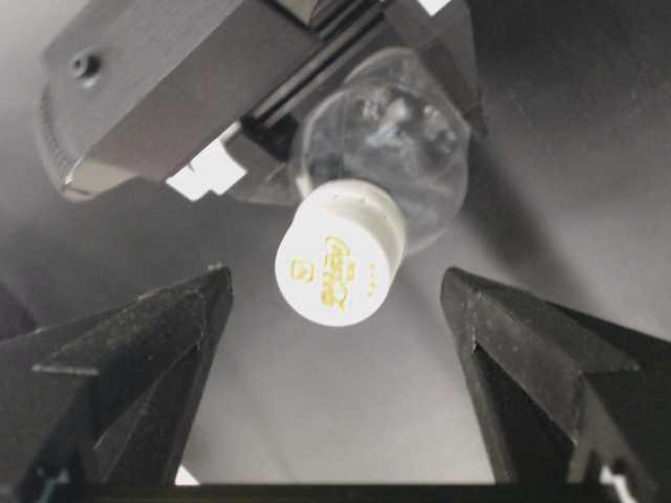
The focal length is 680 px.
The spot at (x=89, y=220) from the spot at (x=166, y=136), distance (cm)? Round it. Spell it out.
=> twenty-seven centimetres
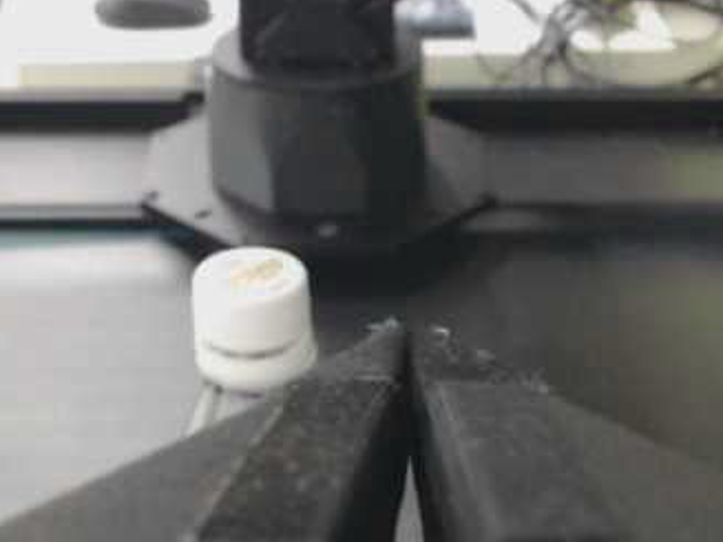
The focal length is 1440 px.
The spot at (x=224, y=182) from the spot at (x=403, y=255), distance (cm)? Round it. Spell it out.
=> ten centimetres
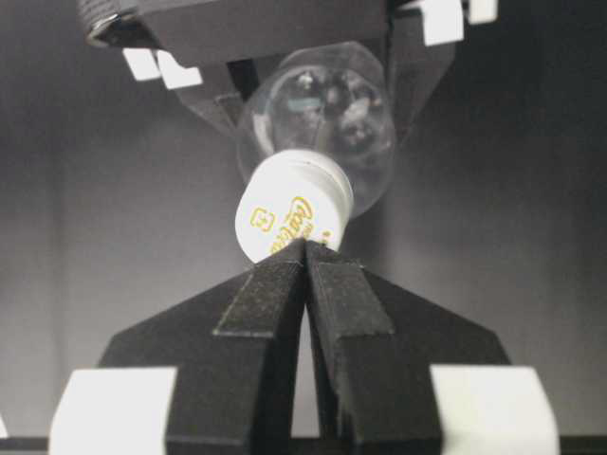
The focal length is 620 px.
The spot at (x=150, y=147) from the spot at (x=544, y=247), distance (cm)? Round it. Spell it out.
=> twenty-four centimetres
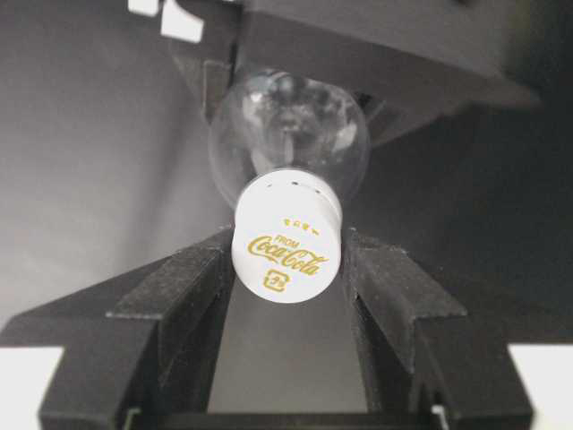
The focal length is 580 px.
The spot at (x=456, y=182) from the spot at (x=447, y=103), distance (cm)? Round it. Spell it out.
=> twenty-one centimetres
